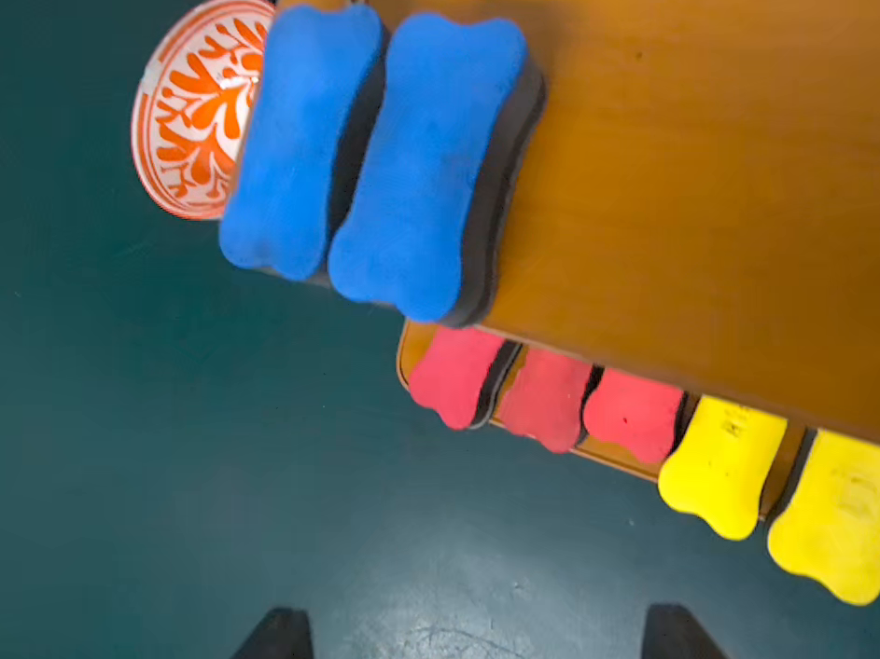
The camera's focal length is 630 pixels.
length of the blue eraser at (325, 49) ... 7 centimeters
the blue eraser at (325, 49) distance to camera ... 17 centimeters
